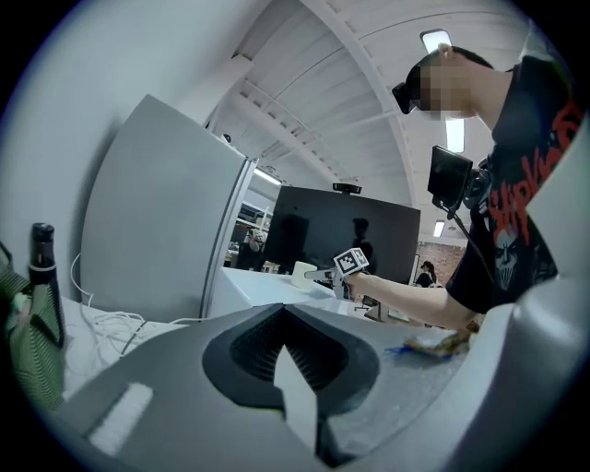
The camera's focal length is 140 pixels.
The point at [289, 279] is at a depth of 613 mm.
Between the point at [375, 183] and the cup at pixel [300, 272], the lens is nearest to the cup at pixel [300, 272].
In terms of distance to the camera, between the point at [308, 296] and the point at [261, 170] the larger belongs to the point at [261, 170].
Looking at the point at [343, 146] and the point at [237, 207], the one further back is the point at [343, 146].
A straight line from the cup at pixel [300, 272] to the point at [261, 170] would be 2956 mm long.
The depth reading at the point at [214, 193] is 504 mm.
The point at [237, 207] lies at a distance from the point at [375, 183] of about 3065 mm.
